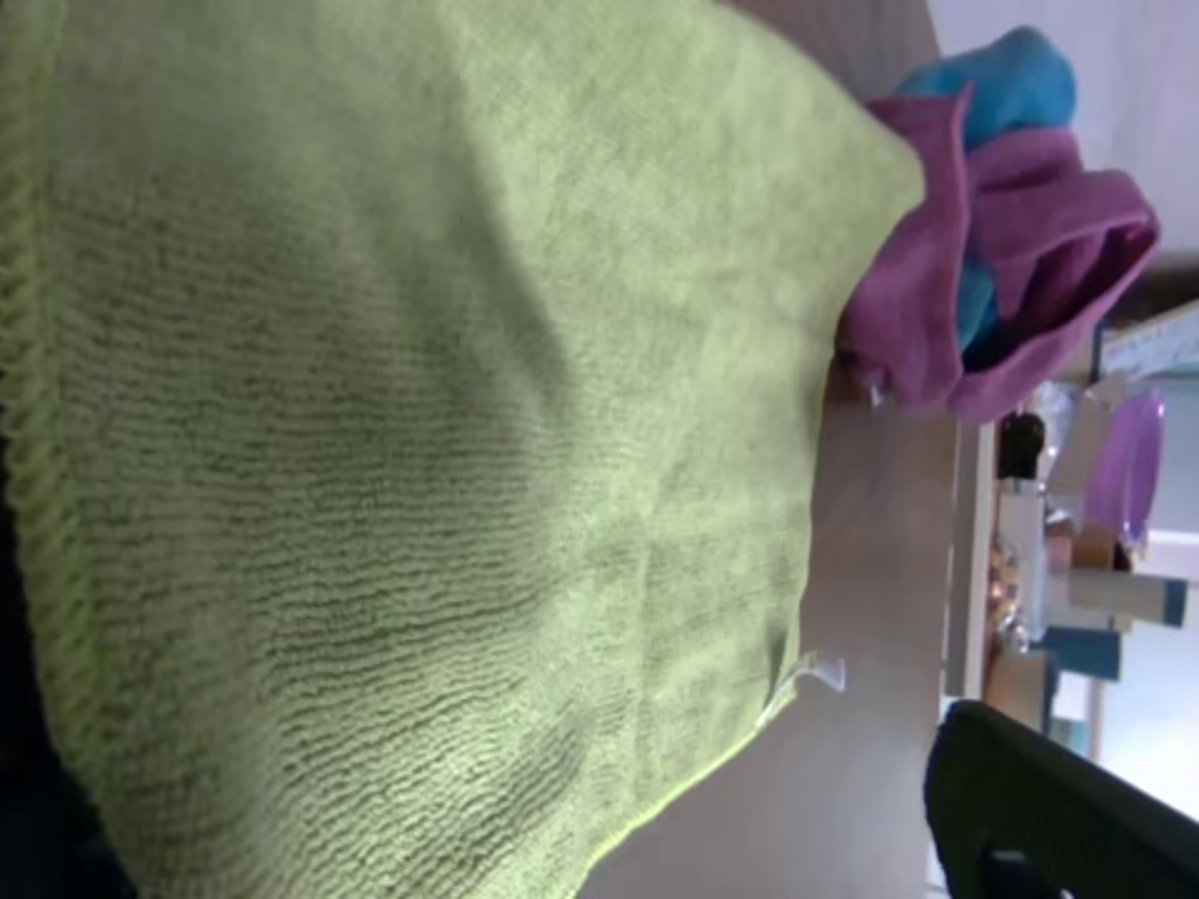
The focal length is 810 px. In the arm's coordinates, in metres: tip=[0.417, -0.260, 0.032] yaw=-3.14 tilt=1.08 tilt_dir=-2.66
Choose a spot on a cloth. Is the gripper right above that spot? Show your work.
Cloth: at (1065, 225)
Spot straight below the gripper: (324, 684)
Gap right in the image ≈ 0.339 m
Gap up in the image ≈ 0.124 m
Image right, in the arm's axes = (cos(yaw), sin(yaw)) = (cos(-3.14), sin(-3.14)) = (-1.000, -0.002)
Image up, in the arm's axes = (-sin(yaw), cos(yaw)) = (0.002, -1.000)
Move = gap right × image right + gap up × image up = 0.339 × (-1.000, -0.002) + 0.124 × (0.002, -1.000) = (-0.339, -0.125) m
Goal = tip + move = (0.417, -0.260) + (-0.339, -0.125) = (0.078, -0.385) m
Distance to move = √((-0.339)² + (-0.125)²) = 0.361 m
Lined up (within 0.02 m)? 0.361 ≥ 0.02, so no
